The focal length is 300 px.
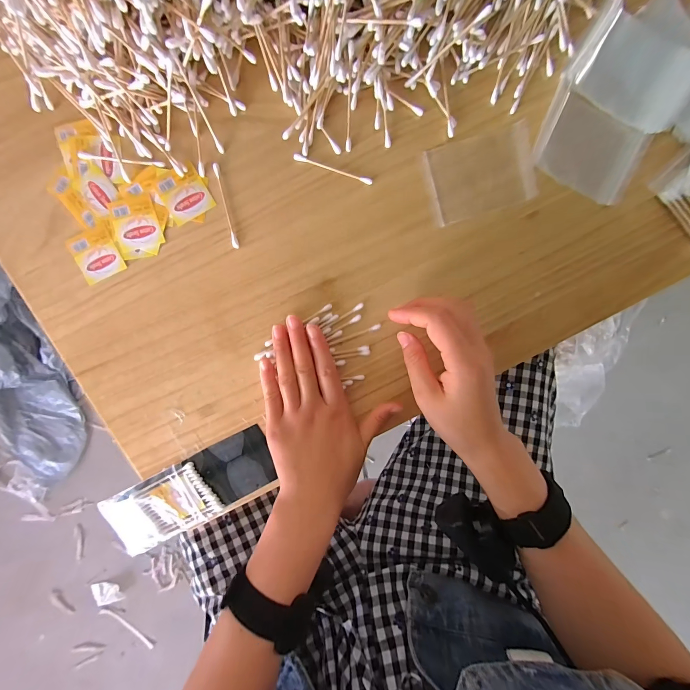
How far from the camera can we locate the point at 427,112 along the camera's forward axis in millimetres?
266

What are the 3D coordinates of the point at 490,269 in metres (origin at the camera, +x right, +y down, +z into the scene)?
(0.139, -0.072, 0.290)

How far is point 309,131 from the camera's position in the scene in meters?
0.26

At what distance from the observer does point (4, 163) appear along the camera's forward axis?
0.26m

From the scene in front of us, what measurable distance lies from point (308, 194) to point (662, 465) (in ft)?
4.55

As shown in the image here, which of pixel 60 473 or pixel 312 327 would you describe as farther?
pixel 60 473

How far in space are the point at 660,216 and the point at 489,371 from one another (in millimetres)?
253

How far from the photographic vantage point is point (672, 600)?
1.02 m

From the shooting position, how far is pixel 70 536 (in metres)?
0.84

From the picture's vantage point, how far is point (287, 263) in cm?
27.4

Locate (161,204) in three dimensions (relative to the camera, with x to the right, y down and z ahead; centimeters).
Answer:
(-15.9, -12.1, 26.3)

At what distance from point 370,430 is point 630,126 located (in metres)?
0.36

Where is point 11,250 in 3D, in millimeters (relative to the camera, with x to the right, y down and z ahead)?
(-291, -82, 265)

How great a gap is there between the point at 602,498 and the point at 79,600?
5.429 feet

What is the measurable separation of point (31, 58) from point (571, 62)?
1.405 ft

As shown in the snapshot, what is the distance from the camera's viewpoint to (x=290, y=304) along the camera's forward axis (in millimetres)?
281

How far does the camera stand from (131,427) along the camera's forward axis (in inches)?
11.39

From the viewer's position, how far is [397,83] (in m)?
0.26

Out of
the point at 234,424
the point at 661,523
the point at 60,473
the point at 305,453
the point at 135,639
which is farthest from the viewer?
the point at 661,523

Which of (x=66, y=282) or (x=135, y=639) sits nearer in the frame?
(x=66, y=282)

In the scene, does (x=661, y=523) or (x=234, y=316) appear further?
(x=661, y=523)

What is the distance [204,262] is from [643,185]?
41.2 cm

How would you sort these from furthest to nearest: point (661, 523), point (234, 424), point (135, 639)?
point (661, 523)
point (135, 639)
point (234, 424)
